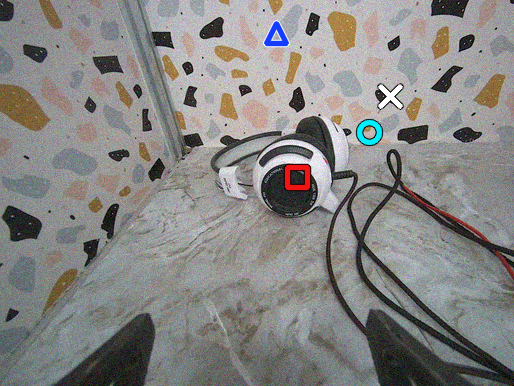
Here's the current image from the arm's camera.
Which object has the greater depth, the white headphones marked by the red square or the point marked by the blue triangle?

the point marked by the blue triangle

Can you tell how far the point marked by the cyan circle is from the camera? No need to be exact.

about 0.47 m

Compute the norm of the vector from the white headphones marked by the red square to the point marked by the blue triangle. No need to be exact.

about 0.30 m

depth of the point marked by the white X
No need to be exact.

about 0.43 m

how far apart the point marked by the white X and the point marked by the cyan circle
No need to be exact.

about 0.07 m

